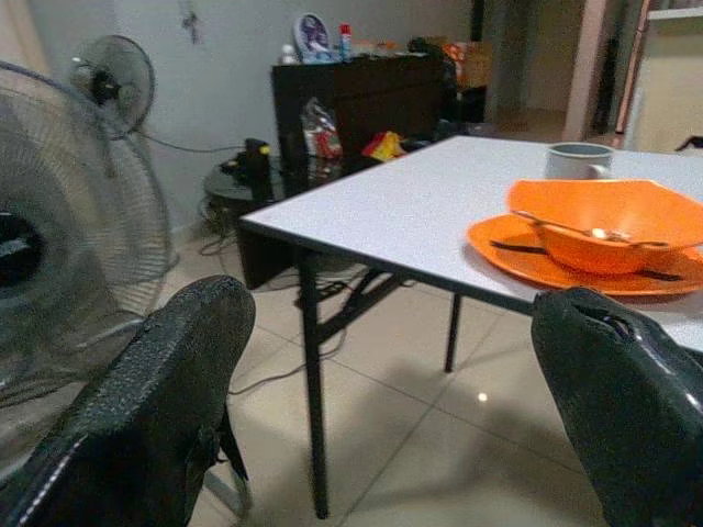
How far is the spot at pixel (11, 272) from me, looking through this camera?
21.3 in.
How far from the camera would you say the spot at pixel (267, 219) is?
23.3 in.
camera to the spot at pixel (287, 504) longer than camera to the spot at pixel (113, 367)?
Yep.
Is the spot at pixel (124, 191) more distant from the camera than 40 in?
Nope.
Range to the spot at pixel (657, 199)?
17.8 in.
